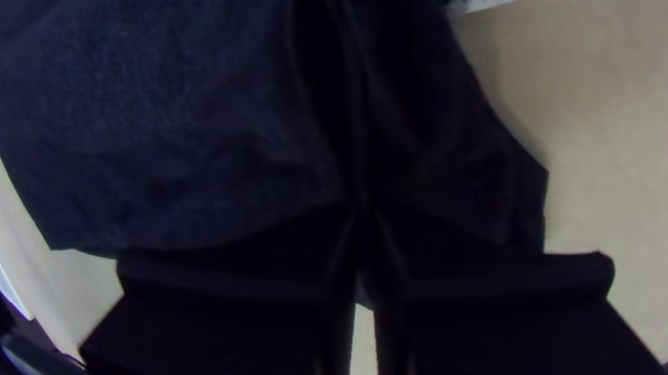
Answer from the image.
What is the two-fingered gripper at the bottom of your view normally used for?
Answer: Grasping and holding things
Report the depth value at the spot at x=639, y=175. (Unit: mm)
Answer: 116 millimetres
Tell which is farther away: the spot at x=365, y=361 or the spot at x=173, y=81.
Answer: the spot at x=365, y=361
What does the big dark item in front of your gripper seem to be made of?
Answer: It seems to be made of soft fabric.
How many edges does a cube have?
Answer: Twelve
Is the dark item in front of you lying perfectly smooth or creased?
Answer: Creased
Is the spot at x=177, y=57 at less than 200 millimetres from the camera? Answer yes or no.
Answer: yes
